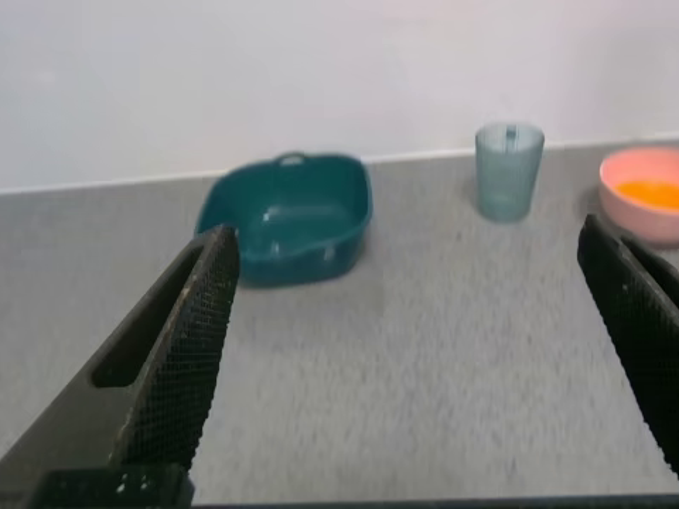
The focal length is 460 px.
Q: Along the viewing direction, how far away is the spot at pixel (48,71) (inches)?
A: 29.2 inches.
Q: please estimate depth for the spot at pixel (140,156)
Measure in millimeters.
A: 821 millimeters.
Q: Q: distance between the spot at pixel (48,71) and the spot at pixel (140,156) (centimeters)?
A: 17.6 centimeters.
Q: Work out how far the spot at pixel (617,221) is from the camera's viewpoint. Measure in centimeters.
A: 51.7 centimeters.
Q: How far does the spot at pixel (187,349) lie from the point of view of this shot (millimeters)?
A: 90 millimeters.
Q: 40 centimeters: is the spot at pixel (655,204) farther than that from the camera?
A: Yes.
